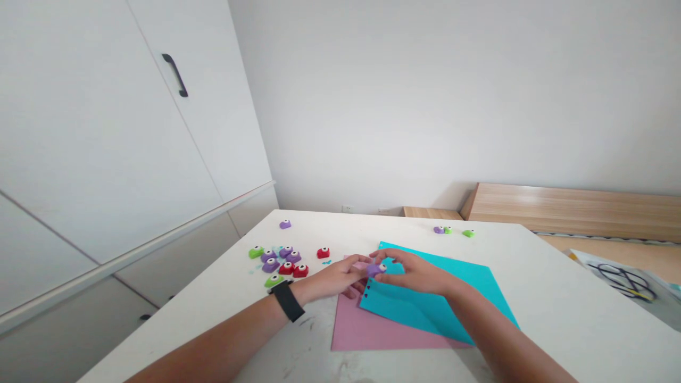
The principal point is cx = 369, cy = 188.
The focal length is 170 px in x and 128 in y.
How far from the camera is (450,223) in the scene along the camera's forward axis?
2.053 ft

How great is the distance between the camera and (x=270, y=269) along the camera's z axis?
389 mm

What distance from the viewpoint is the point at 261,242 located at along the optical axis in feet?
1.621

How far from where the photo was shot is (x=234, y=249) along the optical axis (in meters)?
0.462

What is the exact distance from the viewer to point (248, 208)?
89.4 centimetres

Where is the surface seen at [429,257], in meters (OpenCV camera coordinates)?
(0.171, 0.258, 0.470)

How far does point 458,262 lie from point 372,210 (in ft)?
2.914

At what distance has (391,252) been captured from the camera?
13.15 inches

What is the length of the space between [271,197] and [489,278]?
45.64 inches

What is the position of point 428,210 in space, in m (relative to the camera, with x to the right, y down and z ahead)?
(0.450, 0.212, 1.264)

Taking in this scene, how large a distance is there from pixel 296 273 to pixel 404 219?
0.408 metres

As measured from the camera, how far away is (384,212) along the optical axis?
4.222 ft

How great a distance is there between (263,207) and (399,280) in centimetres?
99.7

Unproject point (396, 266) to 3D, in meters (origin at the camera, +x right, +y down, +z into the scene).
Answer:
(0.052, 0.196, 0.318)

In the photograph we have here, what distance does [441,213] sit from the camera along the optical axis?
123.8 centimetres

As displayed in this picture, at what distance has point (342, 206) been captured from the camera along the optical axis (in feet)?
4.463
